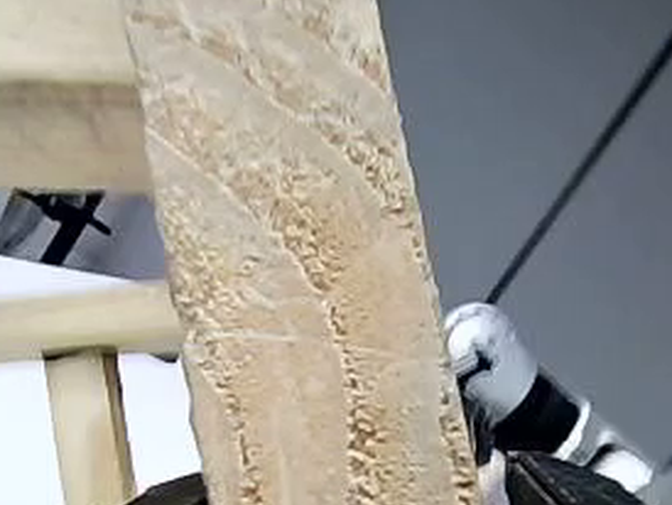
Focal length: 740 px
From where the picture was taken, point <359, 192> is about eighty-seven millimetres away.
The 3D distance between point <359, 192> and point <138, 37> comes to thirty-two millimetres.
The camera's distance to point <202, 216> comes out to eighty-six millimetres.
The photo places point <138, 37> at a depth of ninety-five millimetres.
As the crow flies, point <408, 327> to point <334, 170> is twenty millimetres.
